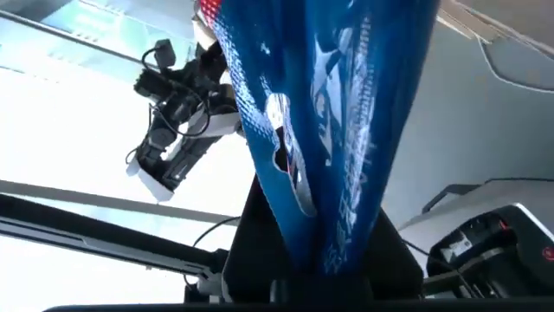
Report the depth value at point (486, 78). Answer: 40.3 inches
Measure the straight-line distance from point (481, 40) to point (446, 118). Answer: 11.9 inches
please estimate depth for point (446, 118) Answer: 44.9 inches
